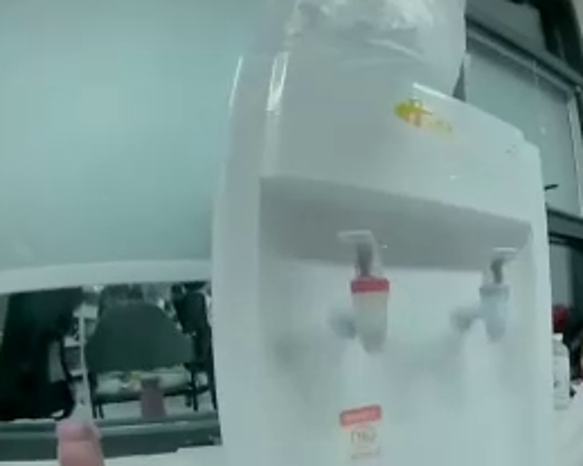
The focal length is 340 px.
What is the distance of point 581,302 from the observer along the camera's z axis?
115.1 centimetres

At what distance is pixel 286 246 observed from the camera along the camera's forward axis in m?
0.248

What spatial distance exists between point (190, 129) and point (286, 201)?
82.1 cm

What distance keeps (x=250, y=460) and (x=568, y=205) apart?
161.5 centimetres

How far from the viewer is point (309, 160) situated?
23.6cm

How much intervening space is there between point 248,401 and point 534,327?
10.14 inches

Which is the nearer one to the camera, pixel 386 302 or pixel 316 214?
pixel 386 302

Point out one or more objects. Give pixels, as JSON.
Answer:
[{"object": "white water dispenser", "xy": [372, 345]}]

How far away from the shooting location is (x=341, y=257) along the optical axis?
25.7 cm

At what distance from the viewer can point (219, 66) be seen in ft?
3.393

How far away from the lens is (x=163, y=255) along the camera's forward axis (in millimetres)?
900

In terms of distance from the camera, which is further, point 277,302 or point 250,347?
point 277,302

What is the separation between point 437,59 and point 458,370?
349mm

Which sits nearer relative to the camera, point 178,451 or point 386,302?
point 386,302

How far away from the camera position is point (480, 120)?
282 millimetres

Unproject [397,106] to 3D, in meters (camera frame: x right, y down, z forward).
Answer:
(0.074, -0.100, 0.262)

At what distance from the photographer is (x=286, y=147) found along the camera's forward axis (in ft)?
0.775

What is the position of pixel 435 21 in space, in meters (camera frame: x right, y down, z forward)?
(0.142, -0.259, 0.371)
